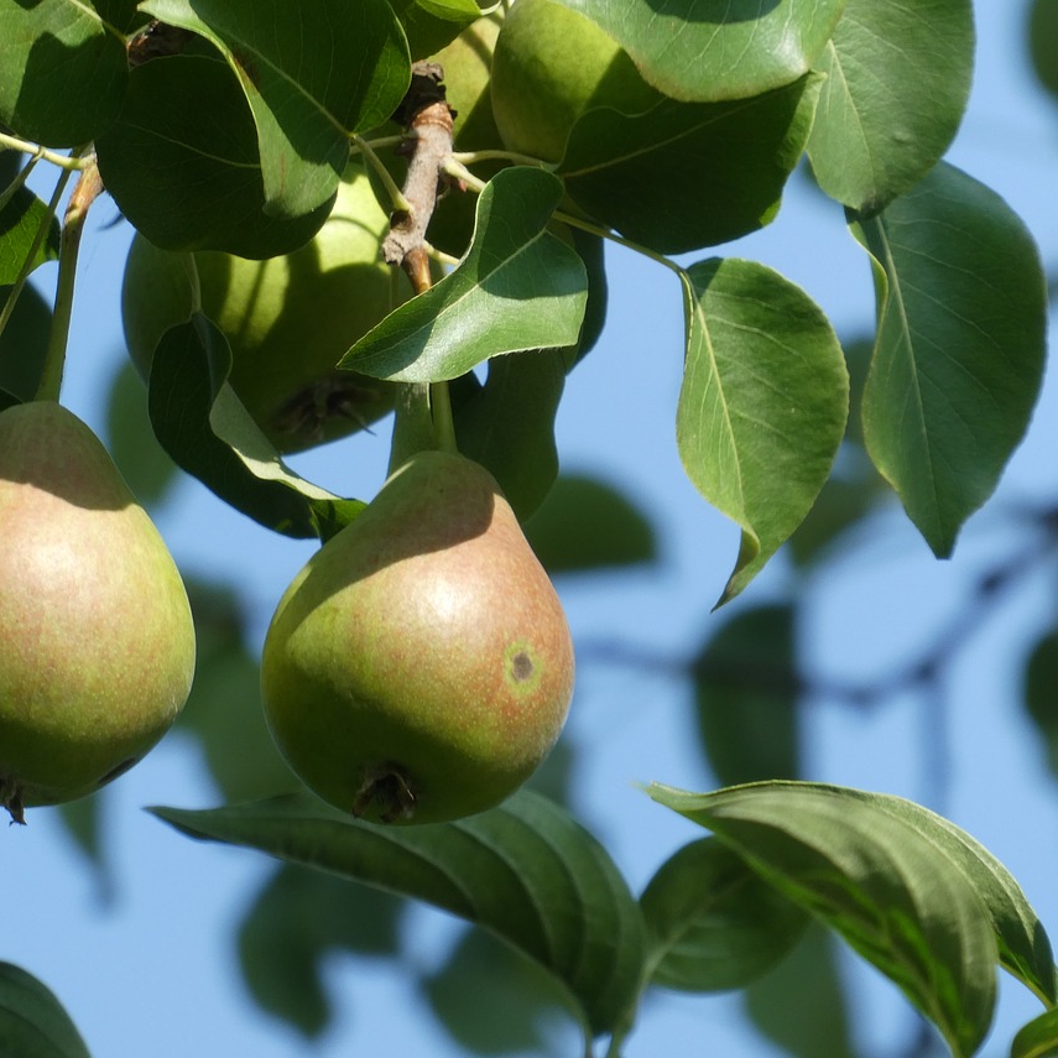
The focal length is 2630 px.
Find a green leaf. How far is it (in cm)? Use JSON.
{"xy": [475, 881], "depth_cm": 52.2}
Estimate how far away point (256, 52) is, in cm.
40.2
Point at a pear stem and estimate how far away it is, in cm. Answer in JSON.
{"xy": [67, 281], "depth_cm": 44.9}
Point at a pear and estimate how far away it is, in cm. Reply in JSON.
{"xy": [26, 620], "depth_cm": 40.0}
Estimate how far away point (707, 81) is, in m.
0.405
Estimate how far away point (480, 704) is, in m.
0.406
